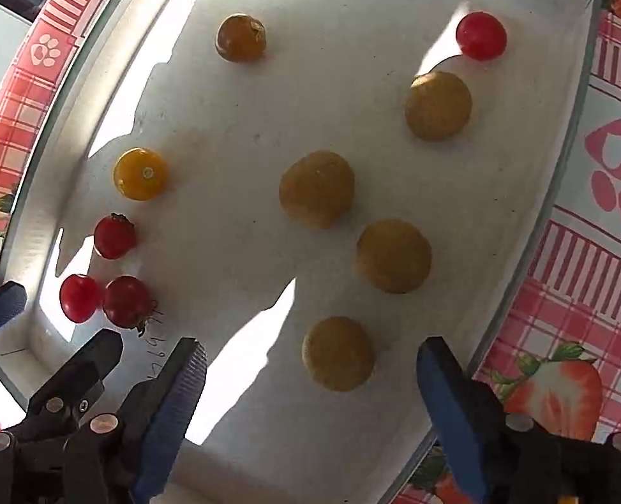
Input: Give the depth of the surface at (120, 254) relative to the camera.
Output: 16.4 centimetres.
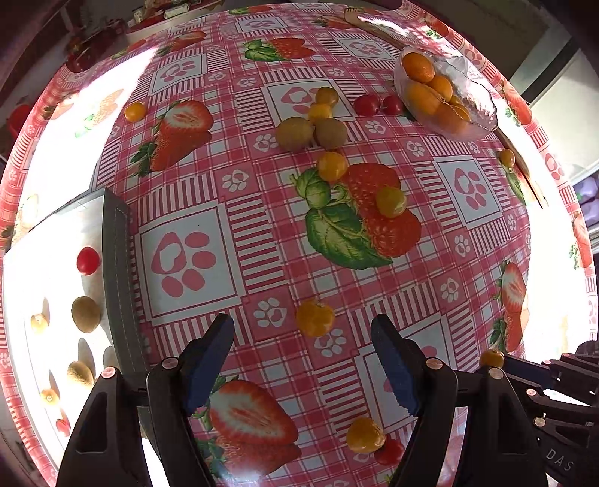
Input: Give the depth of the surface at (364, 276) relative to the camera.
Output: 14.5 centimetres.
